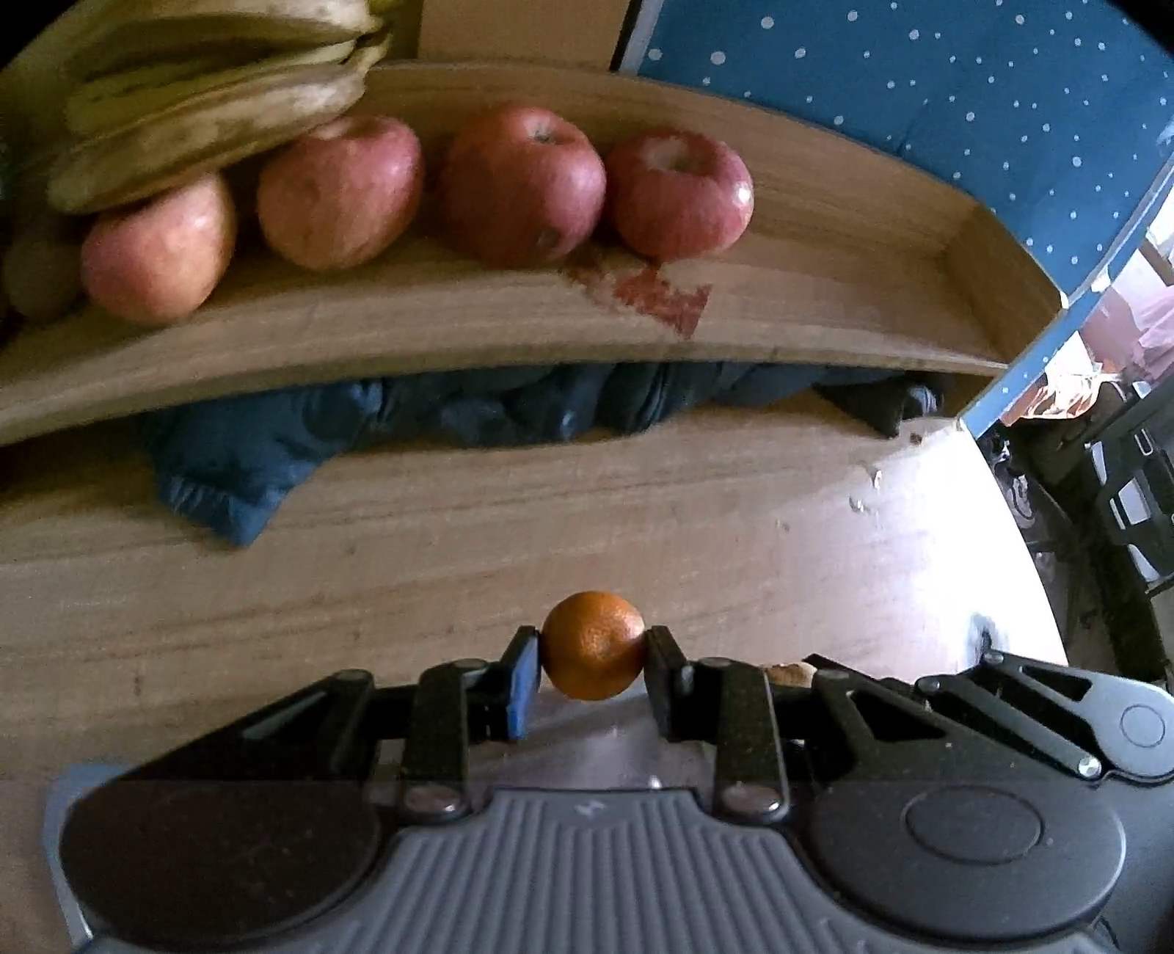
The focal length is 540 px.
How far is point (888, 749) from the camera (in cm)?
6.5
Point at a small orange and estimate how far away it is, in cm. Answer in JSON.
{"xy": [593, 637], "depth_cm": 13.7}
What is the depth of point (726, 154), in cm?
18.9
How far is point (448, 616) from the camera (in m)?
0.201
